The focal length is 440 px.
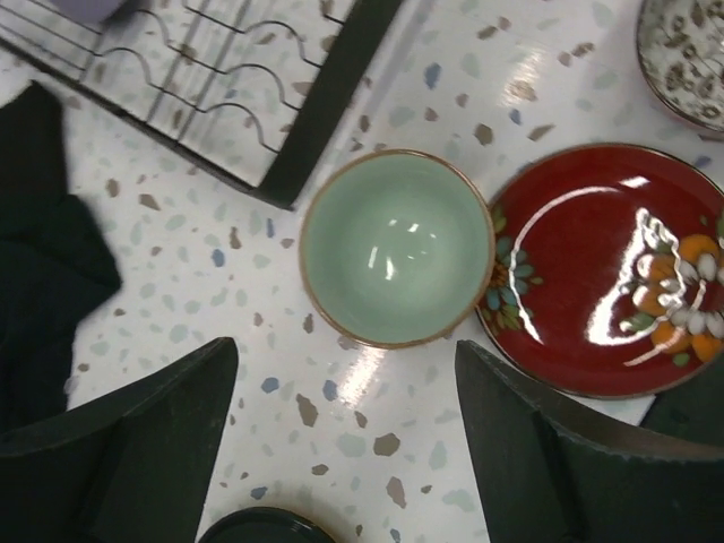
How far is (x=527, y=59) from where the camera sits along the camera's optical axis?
30.8cm

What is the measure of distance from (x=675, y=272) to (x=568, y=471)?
0.26 metres

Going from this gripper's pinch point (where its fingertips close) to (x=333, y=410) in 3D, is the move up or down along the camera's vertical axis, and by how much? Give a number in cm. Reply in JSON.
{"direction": "down", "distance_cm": 7.9}

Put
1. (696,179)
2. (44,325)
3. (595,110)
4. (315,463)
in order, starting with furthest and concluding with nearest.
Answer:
(44,325) → (315,463) → (595,110) → (696,179)

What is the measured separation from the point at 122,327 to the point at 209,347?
32.1 centimetres

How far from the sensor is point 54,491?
6.0 cm

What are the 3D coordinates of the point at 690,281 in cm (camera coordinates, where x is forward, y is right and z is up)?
(26.6, 19.6, -0.4)

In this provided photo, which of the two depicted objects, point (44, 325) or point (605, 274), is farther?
point (44, 325)

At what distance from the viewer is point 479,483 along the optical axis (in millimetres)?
119

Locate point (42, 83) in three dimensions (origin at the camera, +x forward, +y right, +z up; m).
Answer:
(0.434, -0.325, 0.191)

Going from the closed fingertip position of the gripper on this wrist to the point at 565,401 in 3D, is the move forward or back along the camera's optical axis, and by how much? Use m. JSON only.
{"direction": "back", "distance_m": 0.056}

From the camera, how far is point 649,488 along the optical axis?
0.05m

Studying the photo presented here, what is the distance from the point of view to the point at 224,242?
370 millimetres

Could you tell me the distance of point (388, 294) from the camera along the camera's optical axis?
12.69 inches

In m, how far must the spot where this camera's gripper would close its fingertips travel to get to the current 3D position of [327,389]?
0.20

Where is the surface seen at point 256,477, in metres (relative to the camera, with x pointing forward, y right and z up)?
(0.352, -0.091, -0.163)

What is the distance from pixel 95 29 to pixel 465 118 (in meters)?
0.37

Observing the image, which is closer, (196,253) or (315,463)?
(315,463)

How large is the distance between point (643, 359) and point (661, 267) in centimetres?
5.8

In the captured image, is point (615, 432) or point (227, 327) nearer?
point (615, 432)

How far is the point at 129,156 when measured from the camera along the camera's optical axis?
403 millimetres

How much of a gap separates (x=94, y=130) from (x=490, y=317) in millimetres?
401

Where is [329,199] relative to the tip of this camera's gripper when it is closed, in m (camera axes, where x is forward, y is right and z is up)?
(0.135, -0.017, 0.073)

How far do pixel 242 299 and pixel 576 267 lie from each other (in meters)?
0.25

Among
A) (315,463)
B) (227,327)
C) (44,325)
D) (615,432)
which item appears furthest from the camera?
(44,325)

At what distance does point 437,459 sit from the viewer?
12.30 inches

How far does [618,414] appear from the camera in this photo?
0.923ft
